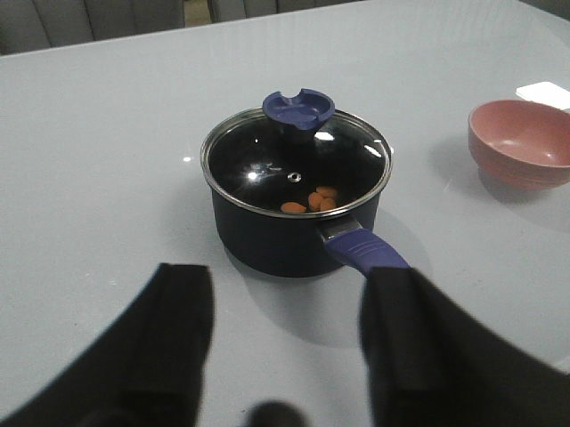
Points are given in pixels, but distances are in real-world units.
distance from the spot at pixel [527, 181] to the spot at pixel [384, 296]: 421 millimeters
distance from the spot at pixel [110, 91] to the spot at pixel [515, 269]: 583 millimeters
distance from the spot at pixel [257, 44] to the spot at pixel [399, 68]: 255 millimeters
